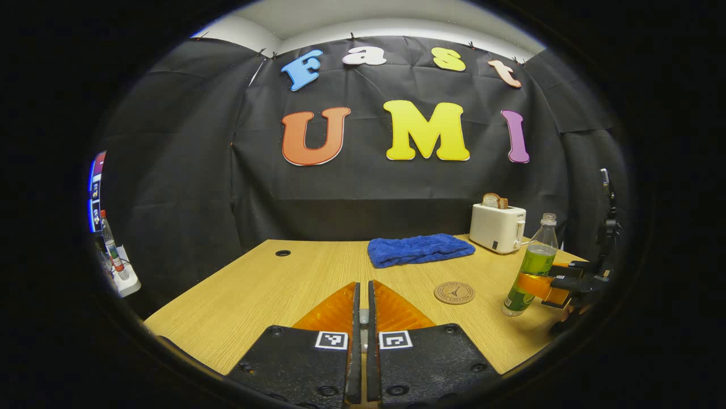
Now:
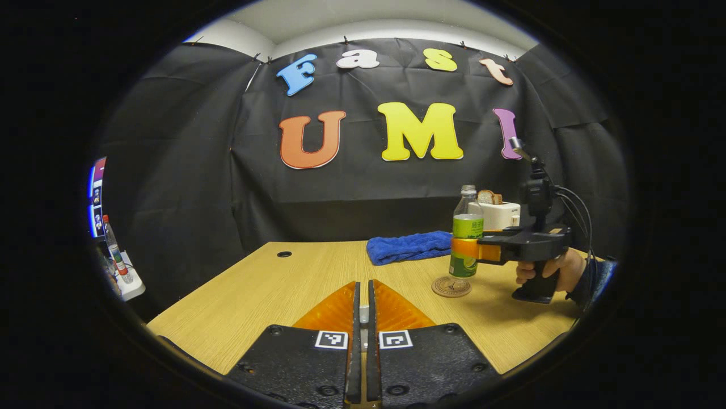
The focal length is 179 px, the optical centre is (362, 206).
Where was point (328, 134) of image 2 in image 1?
[331, 131]
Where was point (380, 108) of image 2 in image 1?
[386, 105]
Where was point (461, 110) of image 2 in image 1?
[469, 111]
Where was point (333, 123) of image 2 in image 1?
[337, 120]
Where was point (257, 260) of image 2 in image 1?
[255, 258]
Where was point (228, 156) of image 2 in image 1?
[229, 151]
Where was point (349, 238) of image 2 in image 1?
[350, 238]
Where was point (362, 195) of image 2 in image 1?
[364, 195]
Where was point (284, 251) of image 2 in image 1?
[283, 250]
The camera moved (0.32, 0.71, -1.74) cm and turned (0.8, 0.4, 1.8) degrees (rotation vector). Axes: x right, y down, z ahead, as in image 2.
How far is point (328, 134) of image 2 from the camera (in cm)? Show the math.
Match in image 1: (331, 131)
Lens distortion: too large to triangulate
Depth by eye ≈ 64.3 cm
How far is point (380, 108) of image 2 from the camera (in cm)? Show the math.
Match in image 1: (386, 105)
Lens distortion: too large to triangulate
Depth by eye ≈ 61.1 cm
